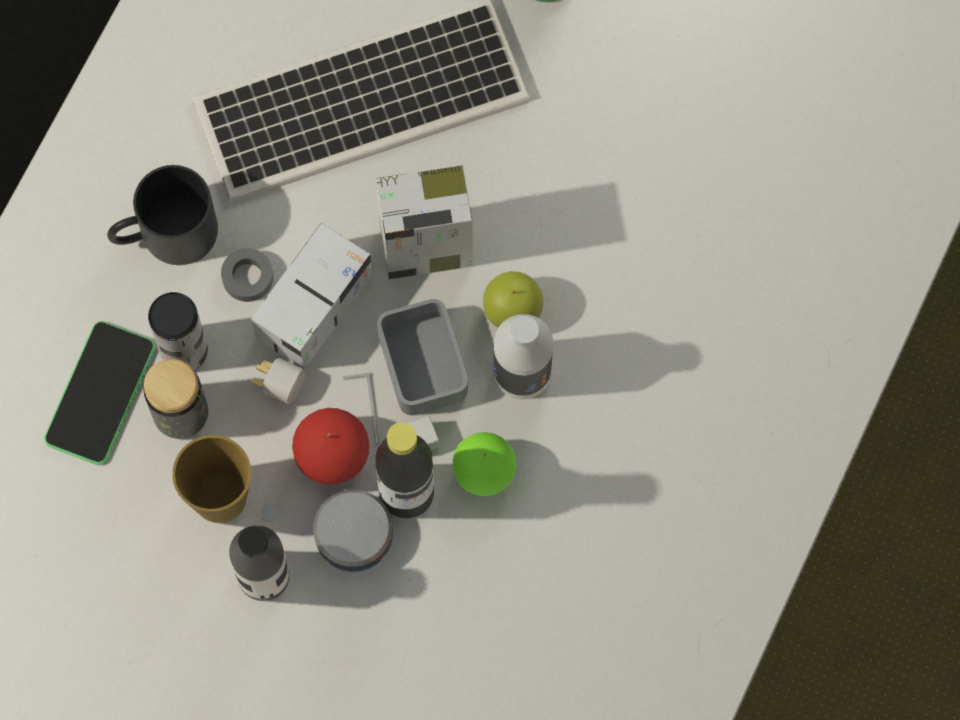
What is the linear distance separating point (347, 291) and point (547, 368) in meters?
0.24

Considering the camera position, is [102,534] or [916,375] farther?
[916,375]

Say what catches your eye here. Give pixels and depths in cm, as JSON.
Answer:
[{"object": "mug", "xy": [171, 216], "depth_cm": 334.9}, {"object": "jar", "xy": [175, 399], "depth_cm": 317.2}]

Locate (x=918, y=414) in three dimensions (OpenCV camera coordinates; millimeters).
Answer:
(596, 74, 4078)

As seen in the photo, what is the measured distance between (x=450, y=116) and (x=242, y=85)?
0.24 meters

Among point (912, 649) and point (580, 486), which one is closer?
point (580, 486)

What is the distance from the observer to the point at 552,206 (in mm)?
3357

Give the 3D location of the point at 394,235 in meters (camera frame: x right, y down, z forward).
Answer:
(-0.091, -0.133, 3.192)

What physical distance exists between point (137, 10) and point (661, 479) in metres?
0.81

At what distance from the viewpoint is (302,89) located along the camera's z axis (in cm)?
337.8

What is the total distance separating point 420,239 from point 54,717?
25.28 inches

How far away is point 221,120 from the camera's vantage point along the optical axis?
3.37m

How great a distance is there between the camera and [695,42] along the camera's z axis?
3414 millimetres

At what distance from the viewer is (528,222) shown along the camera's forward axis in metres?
3.35

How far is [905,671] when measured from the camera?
397.8cm

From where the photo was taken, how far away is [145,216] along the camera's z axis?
334.0 centimetres

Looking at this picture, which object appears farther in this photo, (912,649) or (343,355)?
(912,649)

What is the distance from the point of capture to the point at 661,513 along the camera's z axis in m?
3.26
